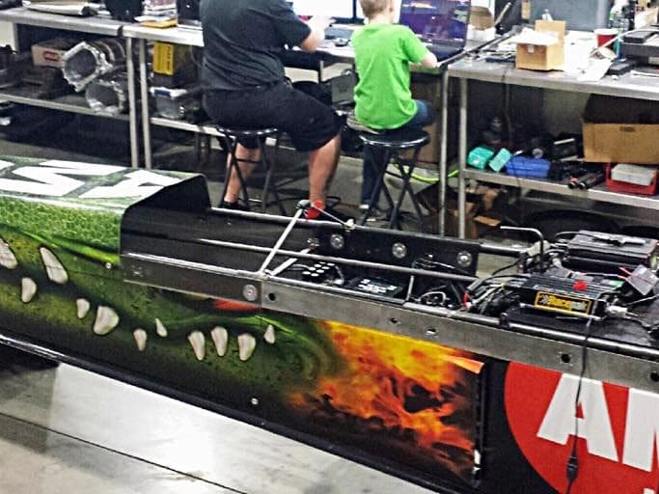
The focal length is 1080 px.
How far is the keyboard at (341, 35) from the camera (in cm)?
481.6
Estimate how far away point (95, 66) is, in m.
5.410
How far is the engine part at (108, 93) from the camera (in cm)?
534.0
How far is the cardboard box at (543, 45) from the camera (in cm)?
414.5
